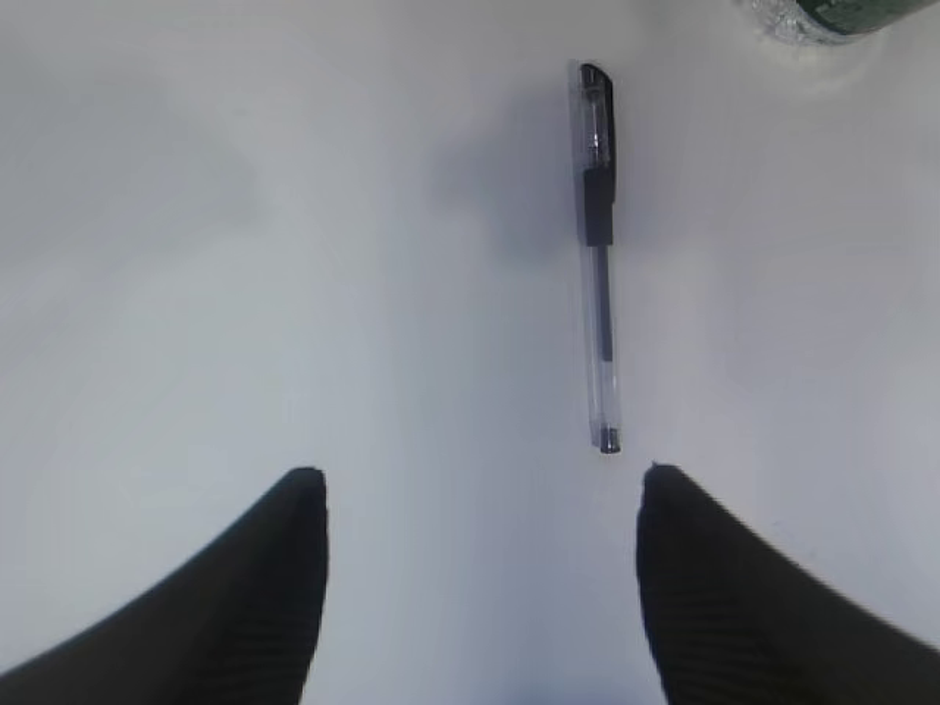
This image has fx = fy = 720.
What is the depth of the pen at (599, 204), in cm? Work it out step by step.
Physical size ≈ 15.1 cm
Opposite edges: (596, 66), (605, 454)
Apparent size = √((605 − 596)² + (454 − 66)²) = 388 px
Depth = focal length × physical size / apparent size = 720 × 15.1 / 388 = 28.0 cm
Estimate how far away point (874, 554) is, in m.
0.319
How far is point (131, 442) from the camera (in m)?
0.265
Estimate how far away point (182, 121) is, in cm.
25.8
